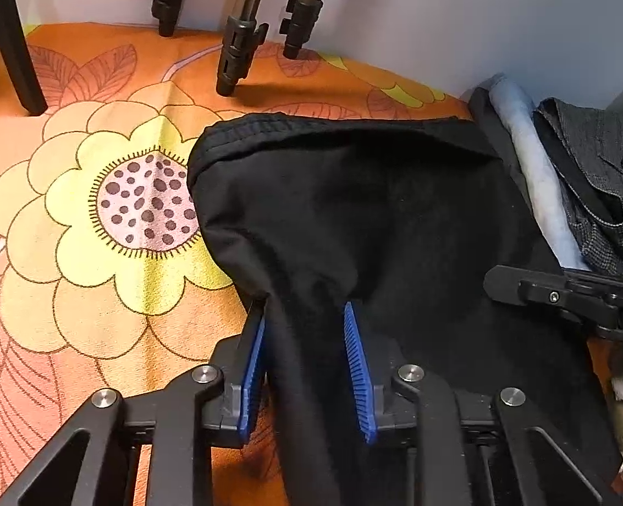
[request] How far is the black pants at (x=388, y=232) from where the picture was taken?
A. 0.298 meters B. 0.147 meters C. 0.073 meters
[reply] B
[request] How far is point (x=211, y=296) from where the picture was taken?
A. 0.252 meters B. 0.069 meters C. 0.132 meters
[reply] C
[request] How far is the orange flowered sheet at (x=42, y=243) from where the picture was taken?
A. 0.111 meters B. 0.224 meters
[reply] A
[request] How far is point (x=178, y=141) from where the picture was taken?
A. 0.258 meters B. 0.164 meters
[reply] B
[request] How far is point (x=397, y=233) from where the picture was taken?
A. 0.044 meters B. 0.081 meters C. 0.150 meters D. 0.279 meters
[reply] C
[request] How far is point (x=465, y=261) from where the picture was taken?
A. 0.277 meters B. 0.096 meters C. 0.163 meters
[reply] C
